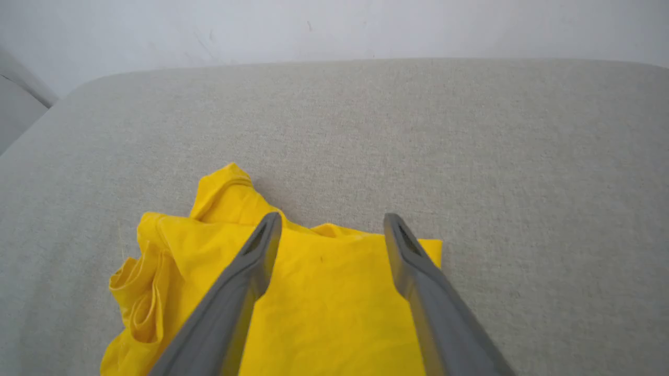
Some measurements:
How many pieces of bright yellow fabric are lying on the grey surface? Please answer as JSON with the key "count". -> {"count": 1}
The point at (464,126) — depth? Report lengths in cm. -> 26.4 centimeters
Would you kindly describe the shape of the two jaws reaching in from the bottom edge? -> They are long and narrow, tapering towards their tips.
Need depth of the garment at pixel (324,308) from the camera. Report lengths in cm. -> 15.2 centimeters
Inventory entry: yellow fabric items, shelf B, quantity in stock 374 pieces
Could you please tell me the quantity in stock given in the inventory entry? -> 374 pieces
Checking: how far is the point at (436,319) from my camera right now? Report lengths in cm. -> 6.3 centimeters
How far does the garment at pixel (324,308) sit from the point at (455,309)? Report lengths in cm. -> 10.3 centimeters
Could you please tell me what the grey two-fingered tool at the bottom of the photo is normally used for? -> Gripping and picking up objects
